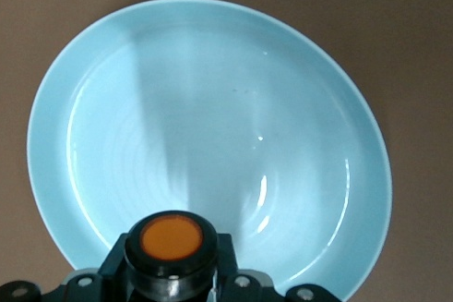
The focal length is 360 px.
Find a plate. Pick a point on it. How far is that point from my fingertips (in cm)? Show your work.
Where the fingertips would meet: pixel (174, 266), depth ≈ 16.4 cm
Plate: pixel (195, 104), depth ≈ 17.9 cm
Ahead = object depth - fingertip depth = 17.9 - 16.4 = 1.5 cm
Right of the fingertips ≈ 1.0 cm
Down from the fingertips ≈ -7.5 cm
Distance = sqrt(ahead^2 + right^2 + down^2) = sqrt(1.5^2 + 1.0^2 + (-7.5)^2) = 7.7 cm
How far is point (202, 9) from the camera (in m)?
0.155
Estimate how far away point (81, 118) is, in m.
0.198
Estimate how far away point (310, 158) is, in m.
0.170
